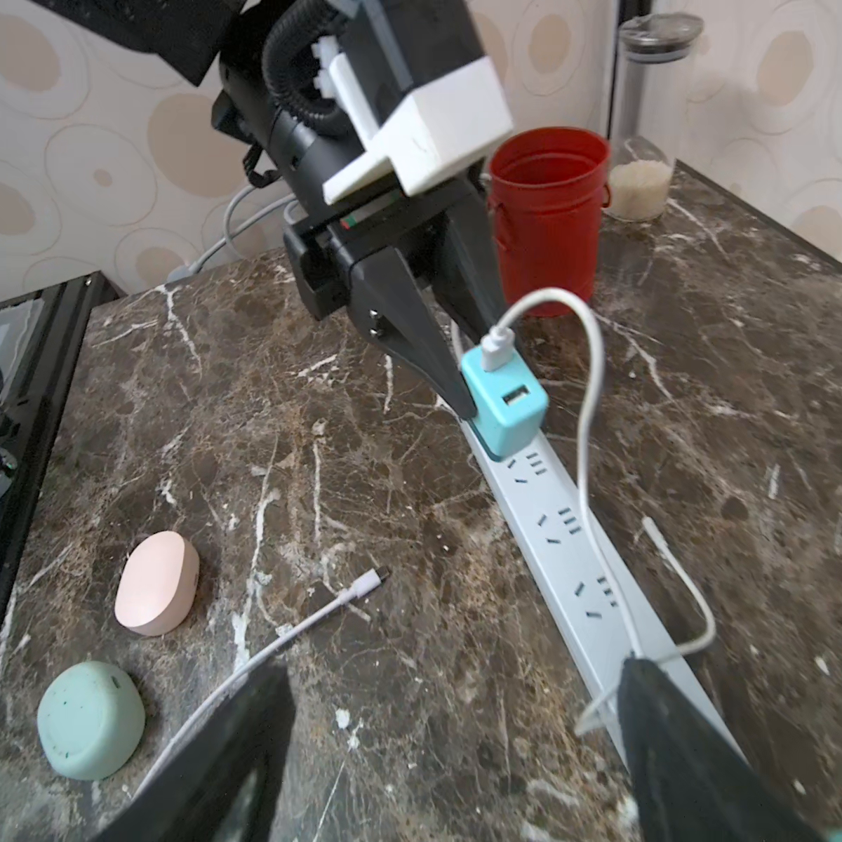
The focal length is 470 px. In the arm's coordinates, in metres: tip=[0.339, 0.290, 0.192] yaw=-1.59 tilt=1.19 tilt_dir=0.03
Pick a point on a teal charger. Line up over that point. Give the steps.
Teal charger: at (506, 416)
Spot straight below the gripper: (499, 792)
Offset right in the picture ≈ 0.016 m
Offset up in the picture ≈ 0.109 m
Picture right, in the arm's axes = (cos(yaw), sin(yaw)) = (cos(-1.59), sin(-1.59)) = (-0.019, -1.000)
Picture up, in the arm's axes = (-sin(yaw), cos(yaw)) = (1.000, -0.019)
Move = offset right × picture right + offset up × picture up = 0.016 × (-0.019, -1.000) + 0.109 × (1.000, -0.019) = (0.109, -0.018) m
New position = tip + move = (0.339, 0.290) + (0.109, -0.018) = (0.448, 0.272) m
Length of the move = √(0.109² + (-0.018)²) = 0.110 m
Lined up before the move (within 0.02 m)? 0.110 ≥ 0.02, so no
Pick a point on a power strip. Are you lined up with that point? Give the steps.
Power strip: at (577, 555)
Spot straight below the gripper: (499, 792)
Offset right in the picture ≈ 0.050 m
Offset up in the picture ≈ 0.096 m
Picture right, in the arm's axes = (cos(yaw), sin(yaw)) = (cos(-1.59), sin(-1.59)) = (-0.019, -1.000)
Picture up, in the arm's axes = (-sin(yaw), cos(yaw)) = (1.000, -0.019)
Move = offset right × picture right + offset up × picture up = 0.050 × (-0.019, -1.000) + 0.096 × (1.000, -0.019) = (0.095, -0.052) m
New position = tip + move = (0.339, 0.290) + (0.095, -0.052) = (0.434, 0.238) m
Length of the move = √(0.095² + (-0.052)²) = 0.108 m
Lined up (within 0.02 m)? 0.108 ≥ 0.02, so no
